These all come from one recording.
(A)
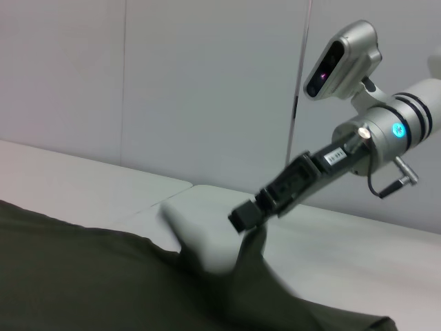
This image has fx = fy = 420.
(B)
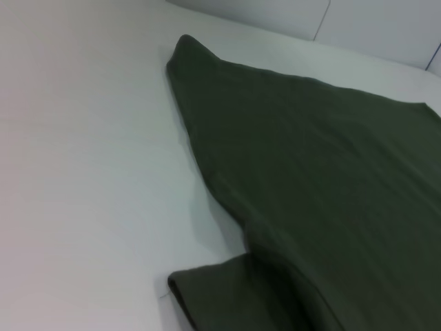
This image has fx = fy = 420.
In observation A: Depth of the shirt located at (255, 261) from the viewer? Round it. 53 centimeters.
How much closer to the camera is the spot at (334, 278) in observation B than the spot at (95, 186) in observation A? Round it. 49 centimeters.
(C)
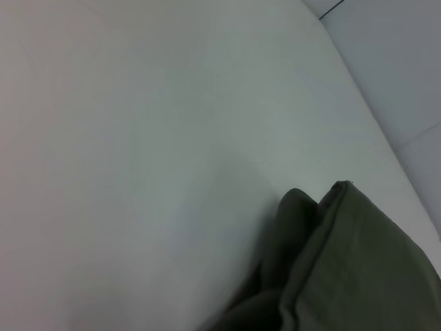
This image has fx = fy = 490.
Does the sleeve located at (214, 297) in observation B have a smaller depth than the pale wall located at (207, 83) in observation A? Yep.
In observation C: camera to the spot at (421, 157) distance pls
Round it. 91 centimeters.
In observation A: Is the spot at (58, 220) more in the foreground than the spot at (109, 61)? Yep.
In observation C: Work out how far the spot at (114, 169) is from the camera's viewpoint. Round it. 25 centimeters.
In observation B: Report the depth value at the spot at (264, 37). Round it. 87 centimeters.
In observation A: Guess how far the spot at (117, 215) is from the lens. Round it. 66 centimeters.
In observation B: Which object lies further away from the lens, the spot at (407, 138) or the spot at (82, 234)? The spot at (407, 138).
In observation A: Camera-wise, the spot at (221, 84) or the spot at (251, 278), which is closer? The spot at (251, 278).
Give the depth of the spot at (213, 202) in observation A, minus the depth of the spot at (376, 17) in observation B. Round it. -25 centimeters.
